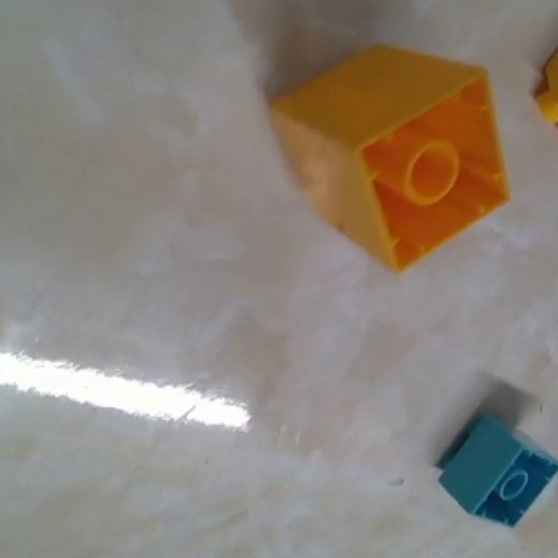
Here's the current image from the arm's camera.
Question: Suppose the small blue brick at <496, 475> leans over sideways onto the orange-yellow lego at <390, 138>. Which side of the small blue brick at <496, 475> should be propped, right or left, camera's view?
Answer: left

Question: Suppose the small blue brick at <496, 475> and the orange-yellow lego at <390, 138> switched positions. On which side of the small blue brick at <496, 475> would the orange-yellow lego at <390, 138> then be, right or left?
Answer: right

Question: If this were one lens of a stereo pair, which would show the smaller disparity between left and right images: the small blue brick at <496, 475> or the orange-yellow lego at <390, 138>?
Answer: the small blue brick

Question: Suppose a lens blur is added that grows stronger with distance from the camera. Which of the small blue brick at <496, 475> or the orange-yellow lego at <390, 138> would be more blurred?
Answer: the small blue brick

